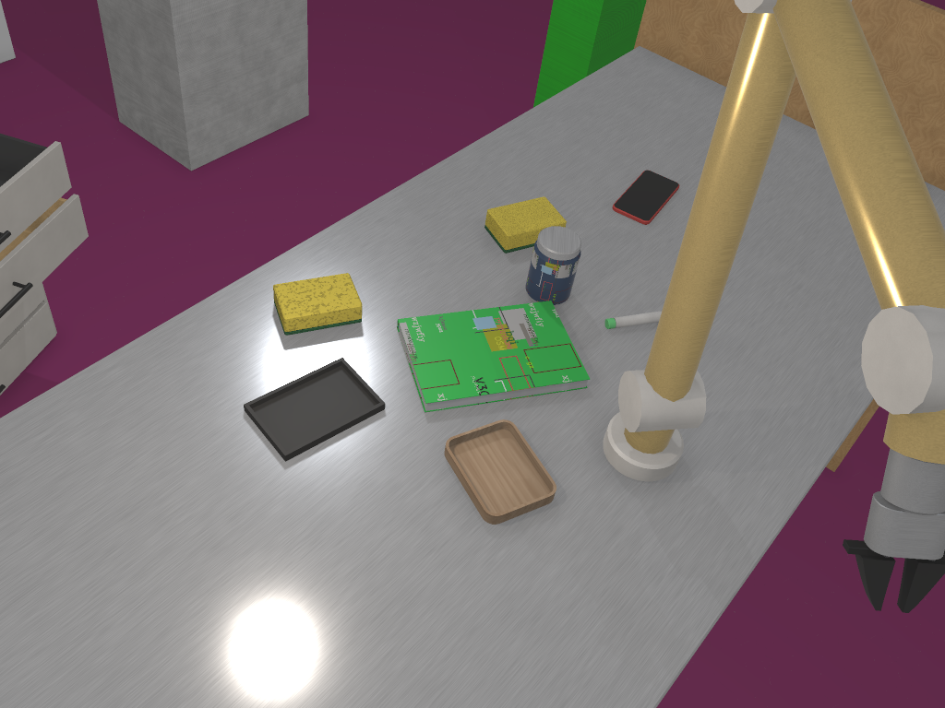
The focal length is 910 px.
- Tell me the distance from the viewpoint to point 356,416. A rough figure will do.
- 1.2 m
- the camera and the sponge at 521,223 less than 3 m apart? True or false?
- True
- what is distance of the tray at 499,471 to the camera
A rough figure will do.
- 1.2 m
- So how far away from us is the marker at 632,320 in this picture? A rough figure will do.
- 1.4 m
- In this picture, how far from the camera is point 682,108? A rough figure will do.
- 1.8 m
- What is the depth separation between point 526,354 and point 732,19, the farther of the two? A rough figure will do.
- 0.6 m
